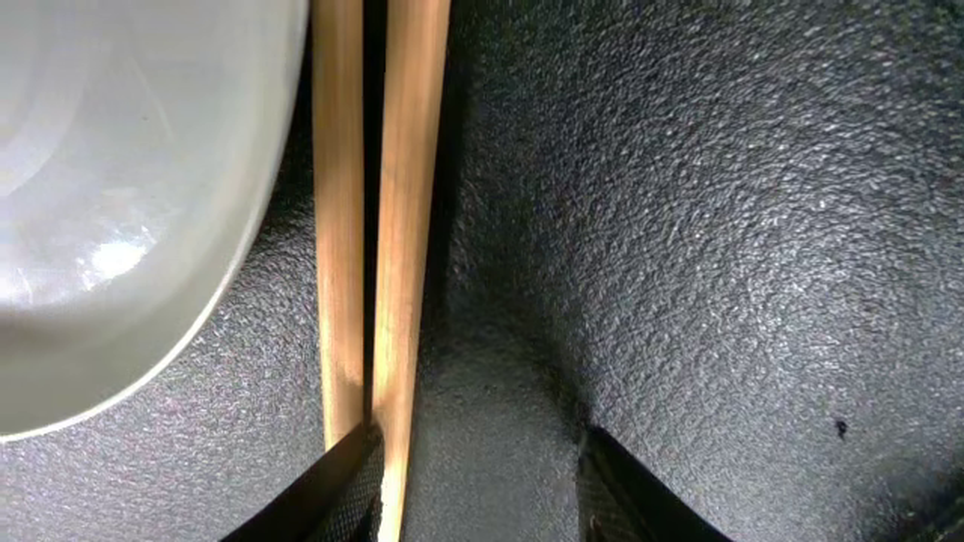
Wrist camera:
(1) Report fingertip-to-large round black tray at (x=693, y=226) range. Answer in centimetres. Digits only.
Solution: 5.7
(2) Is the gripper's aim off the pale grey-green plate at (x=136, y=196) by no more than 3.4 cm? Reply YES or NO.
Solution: NO.
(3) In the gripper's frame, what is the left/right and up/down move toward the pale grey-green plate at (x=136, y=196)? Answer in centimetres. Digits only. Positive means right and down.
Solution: (-5.7, -4.9)
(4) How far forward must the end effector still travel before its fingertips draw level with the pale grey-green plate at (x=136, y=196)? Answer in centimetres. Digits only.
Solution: 0.6
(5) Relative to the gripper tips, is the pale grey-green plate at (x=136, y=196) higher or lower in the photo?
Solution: Higher.
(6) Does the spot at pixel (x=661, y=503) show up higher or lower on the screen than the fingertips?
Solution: Lower.
